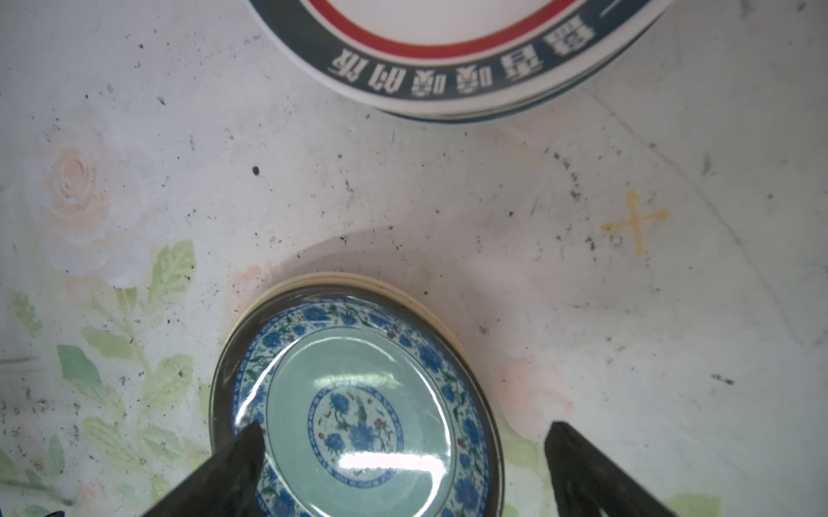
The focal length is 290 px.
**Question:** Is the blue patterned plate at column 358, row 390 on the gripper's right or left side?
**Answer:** left

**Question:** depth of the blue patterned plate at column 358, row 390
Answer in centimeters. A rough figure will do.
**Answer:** approx. 15 centimeters

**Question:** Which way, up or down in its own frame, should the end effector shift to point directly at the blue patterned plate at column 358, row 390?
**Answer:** down

